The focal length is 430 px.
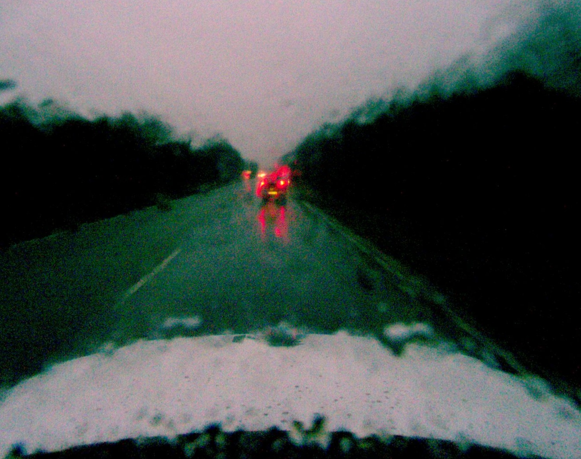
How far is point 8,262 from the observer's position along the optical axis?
288 inches

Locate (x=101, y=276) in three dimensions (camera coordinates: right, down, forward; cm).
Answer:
(-291, 70, 646)

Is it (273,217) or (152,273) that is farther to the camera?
(273,217)

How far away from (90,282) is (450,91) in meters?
19.7

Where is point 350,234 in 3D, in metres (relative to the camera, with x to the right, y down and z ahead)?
(1.49, 0.10, 11.09)

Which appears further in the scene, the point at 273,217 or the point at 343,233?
the point at 273,217

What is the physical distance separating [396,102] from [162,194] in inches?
767

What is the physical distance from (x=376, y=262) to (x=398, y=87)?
23.5 metres

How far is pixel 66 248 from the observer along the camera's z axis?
29.4 ft

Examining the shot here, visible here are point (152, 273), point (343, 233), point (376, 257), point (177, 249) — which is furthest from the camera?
point (343, 233)

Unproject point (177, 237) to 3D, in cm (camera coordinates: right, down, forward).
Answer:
(-279, 18, 1040)

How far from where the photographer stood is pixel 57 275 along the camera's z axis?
6.54 m

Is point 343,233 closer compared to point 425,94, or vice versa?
point 343,233

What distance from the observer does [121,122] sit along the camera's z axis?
2958cm

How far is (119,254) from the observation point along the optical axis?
8173 mm

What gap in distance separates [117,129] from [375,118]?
17.1m

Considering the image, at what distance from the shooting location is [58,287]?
589 cm

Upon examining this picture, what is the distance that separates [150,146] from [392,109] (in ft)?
68.1

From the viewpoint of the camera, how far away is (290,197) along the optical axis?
24.4m

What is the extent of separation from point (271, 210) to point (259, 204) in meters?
0.74

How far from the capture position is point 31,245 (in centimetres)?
932

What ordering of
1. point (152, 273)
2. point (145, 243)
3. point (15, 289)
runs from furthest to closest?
point (145, 243) → point (152, 273) → point (15, 289)

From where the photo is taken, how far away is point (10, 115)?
1674cm
